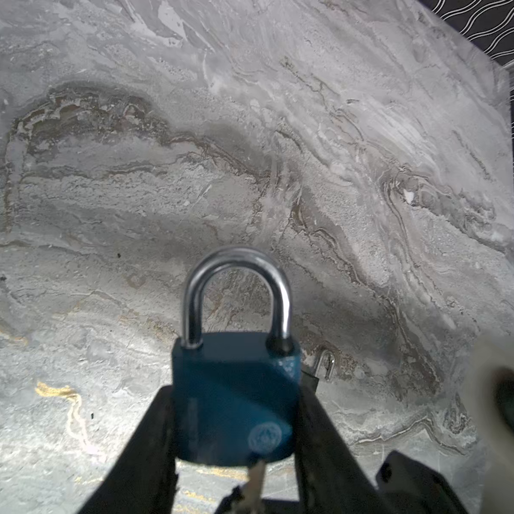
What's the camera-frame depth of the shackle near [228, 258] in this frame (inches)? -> about 3.1 in
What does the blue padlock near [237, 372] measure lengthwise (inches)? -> about 2.3 in
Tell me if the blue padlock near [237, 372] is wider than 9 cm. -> no
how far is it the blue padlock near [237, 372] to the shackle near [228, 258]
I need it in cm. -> about 2.9 cm
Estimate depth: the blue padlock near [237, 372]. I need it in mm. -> about 79 mm
